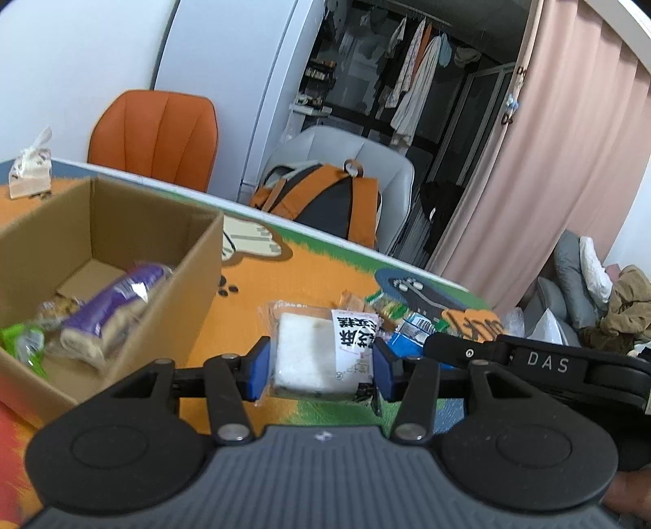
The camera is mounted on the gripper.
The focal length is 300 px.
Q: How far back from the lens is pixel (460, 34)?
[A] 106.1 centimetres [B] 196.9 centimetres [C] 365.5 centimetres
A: B
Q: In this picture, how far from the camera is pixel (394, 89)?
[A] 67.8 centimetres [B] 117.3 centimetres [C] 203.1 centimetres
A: C
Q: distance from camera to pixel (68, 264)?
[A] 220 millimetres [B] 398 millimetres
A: A
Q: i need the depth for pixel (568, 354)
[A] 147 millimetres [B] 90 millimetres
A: B
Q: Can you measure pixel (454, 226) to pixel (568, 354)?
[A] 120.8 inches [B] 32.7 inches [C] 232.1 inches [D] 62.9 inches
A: D
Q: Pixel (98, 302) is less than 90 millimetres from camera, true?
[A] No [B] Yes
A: A
